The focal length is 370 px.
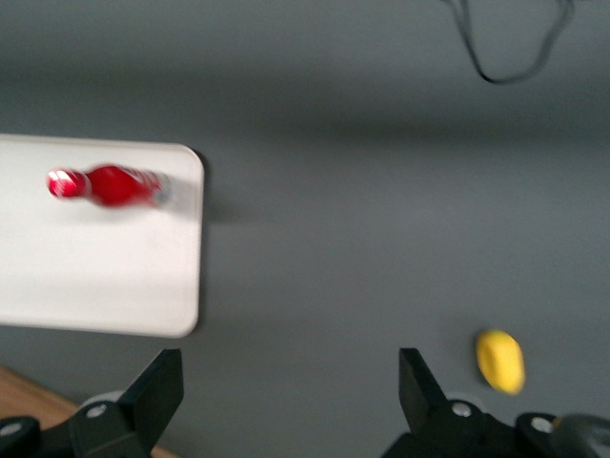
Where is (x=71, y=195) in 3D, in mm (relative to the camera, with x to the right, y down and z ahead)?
(-223, -32, 340)

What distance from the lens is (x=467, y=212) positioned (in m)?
0.51

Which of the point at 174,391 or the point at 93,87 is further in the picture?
the point at 93,87

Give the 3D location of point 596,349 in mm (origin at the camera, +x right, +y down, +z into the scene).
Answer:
(412, 172, 522)

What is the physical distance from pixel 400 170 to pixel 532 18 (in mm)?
269

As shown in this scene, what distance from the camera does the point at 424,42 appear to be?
1.621 ft

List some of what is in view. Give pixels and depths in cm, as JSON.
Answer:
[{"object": "tray", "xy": [85, 278], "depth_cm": 51.6}]

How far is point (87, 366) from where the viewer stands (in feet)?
1.73

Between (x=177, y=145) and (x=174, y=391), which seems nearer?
(x=174, y=391)

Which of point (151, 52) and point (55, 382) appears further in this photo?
point (55, 382)

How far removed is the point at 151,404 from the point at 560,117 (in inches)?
23.22

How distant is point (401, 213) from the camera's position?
509 millimetres

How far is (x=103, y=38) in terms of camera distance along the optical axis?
494mm

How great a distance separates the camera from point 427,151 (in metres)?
0.50

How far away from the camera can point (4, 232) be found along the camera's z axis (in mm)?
512

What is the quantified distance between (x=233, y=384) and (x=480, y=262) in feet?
1.29

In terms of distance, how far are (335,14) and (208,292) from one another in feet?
1.38

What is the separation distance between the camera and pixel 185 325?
520mm
